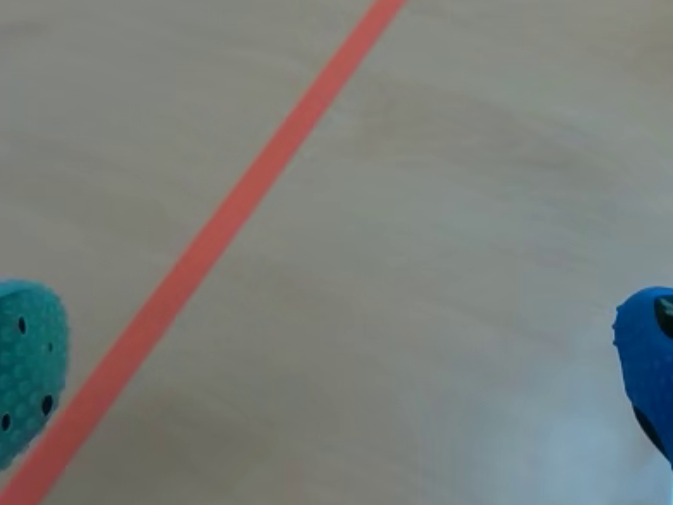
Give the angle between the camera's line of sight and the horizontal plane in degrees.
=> 52
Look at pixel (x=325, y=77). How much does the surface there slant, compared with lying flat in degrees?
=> 0
